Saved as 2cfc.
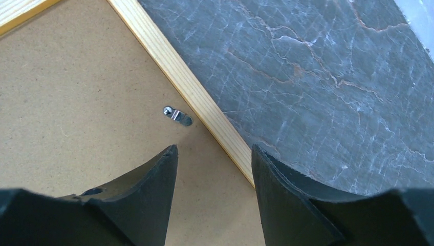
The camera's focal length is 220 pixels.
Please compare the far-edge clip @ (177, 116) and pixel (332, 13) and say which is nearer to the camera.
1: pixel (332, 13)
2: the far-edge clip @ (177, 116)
2
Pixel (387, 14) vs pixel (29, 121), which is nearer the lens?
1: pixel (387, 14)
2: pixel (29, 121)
2
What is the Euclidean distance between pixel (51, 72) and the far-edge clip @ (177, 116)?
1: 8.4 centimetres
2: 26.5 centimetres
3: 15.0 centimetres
1
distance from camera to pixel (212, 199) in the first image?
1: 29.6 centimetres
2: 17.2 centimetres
2
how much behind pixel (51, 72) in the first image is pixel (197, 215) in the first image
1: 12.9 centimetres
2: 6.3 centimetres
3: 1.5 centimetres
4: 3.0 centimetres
4
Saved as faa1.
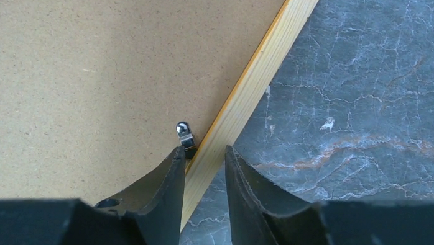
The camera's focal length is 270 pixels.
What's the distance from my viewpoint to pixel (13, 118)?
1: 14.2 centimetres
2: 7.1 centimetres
1
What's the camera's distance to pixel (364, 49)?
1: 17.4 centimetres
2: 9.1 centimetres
1
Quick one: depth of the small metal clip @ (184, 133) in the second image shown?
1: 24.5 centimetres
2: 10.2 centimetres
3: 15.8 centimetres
3
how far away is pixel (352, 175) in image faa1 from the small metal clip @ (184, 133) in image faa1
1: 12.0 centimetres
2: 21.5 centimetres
1
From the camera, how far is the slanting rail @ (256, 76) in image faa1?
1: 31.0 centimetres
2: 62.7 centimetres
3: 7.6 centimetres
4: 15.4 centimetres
4
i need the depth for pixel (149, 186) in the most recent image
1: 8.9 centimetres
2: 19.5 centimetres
1
